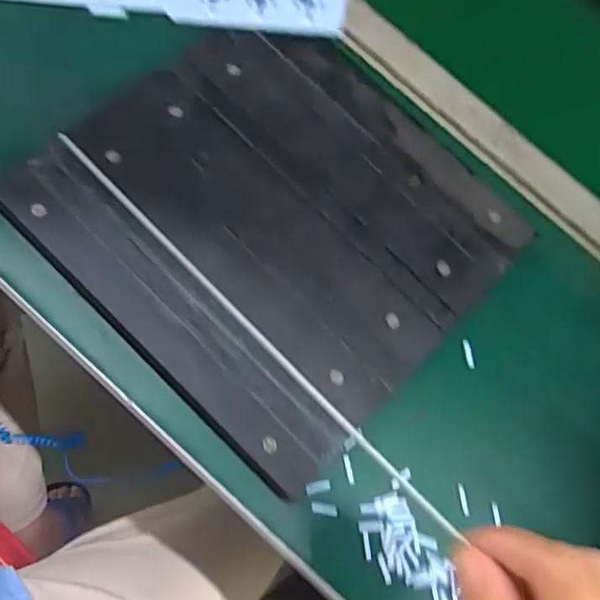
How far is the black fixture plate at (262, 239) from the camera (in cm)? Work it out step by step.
Edge pixels: (123, 90), (411, 376)
True size ~ 25.4 cm
Size in the image = sqrt((411 - 123)**2 + (376 - 90)**2) = 406 px
Focal length ~ 600 px
Distance from the camera = focal length * true size / size in the image = 600 * 25.4 / 406 = 37.5 cm
